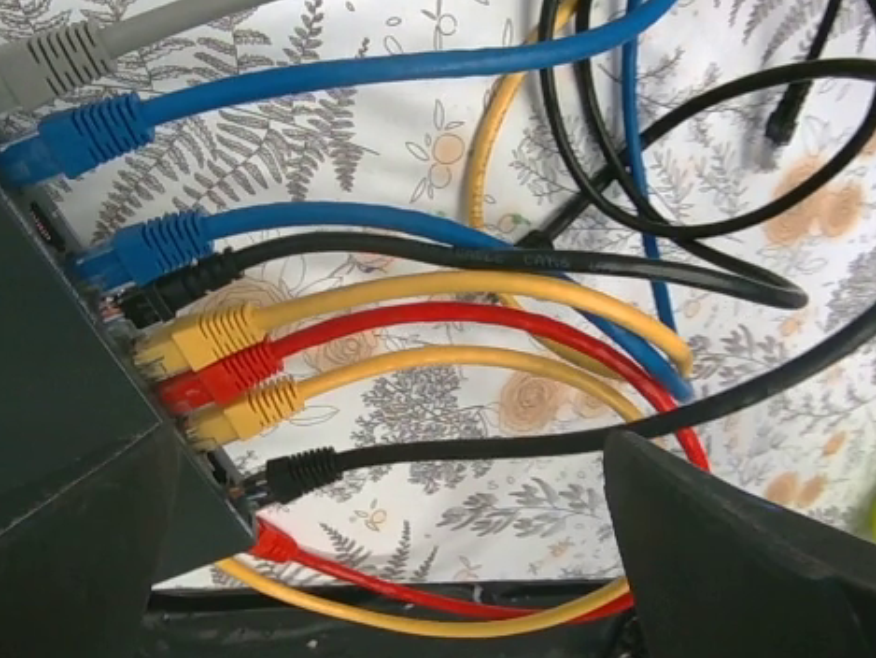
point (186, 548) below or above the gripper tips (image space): Below.
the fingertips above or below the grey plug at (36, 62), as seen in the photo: Below.
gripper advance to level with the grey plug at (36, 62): 63 millimeters.
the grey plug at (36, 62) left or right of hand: Left.
